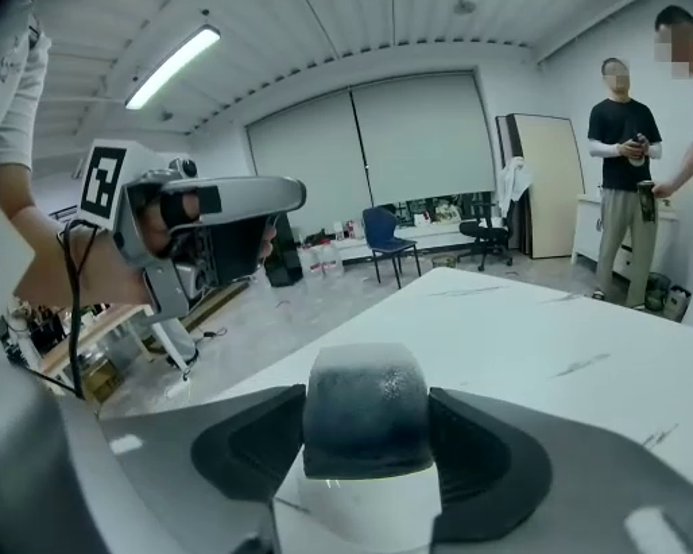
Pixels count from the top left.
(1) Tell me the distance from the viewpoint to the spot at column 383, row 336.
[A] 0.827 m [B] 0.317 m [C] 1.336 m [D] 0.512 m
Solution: B
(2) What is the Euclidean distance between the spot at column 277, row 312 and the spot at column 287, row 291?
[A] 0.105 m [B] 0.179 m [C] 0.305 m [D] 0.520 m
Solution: D
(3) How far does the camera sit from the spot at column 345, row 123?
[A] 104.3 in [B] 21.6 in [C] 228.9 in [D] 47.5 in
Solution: A
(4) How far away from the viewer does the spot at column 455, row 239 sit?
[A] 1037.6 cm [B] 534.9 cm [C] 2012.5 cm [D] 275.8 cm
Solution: D
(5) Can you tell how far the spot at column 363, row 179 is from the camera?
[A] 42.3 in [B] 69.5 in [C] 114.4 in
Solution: C
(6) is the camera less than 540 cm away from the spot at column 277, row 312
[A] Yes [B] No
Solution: A
